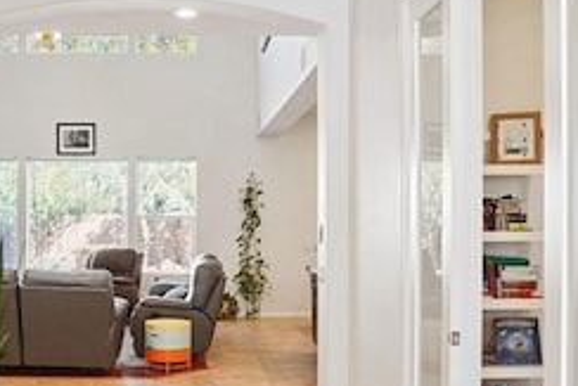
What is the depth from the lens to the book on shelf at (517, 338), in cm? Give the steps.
Edges: (486, 342), (540, 341)
Actual size parallel to the image plane ≈ 26.5 cm
Size in the image = √((540 − 486)² + (342 − 341)²) = 54 px
Focal length ≈ 1070 px
Depth = focal length × actual size ÷ size in the image = 1070 × 26.5 ÷ 54 = 525.1 cm
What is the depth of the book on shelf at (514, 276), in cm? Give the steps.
Edges: (483, 276), (539, 276)
Actual size parallel to the image plane ≈ 27.8 cm
Size in the image = 539 − 483 = 56 px
Depth = focal length × actual size ÷ size in the image = 1070 × 27.8 ÷ 56 = 531.2 cm
